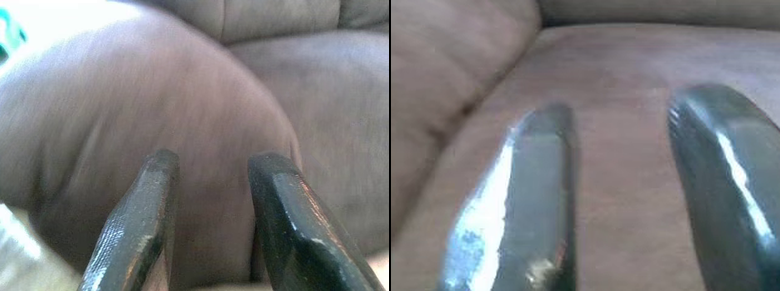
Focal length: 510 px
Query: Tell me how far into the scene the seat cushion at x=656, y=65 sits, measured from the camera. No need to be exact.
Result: Around 508 millimetres.
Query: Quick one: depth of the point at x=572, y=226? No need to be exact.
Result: It's roughly 63 millimetres from the lens.
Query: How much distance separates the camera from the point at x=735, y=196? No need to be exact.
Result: I'd estimate 68 millimetres.
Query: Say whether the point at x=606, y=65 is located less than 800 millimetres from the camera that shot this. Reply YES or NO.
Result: YES.
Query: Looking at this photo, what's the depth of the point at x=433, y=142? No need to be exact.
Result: Roughly 378 millimetres from the viewpoint.
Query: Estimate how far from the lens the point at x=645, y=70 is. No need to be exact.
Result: 495 millimetres from the camera.
